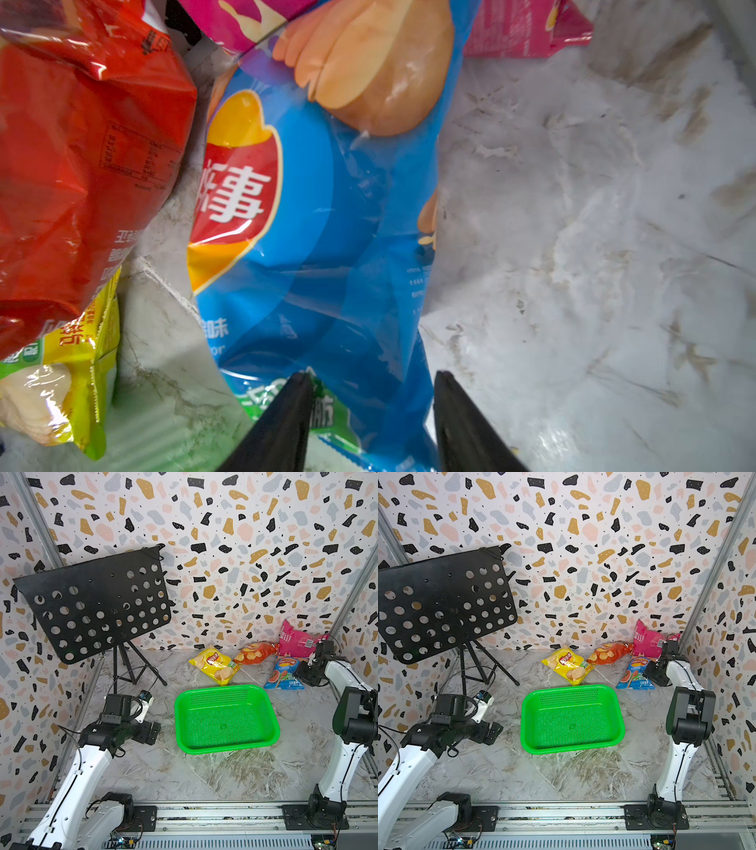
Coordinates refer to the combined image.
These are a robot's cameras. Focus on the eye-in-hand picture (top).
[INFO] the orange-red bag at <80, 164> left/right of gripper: left
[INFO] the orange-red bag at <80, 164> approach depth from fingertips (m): 0.07
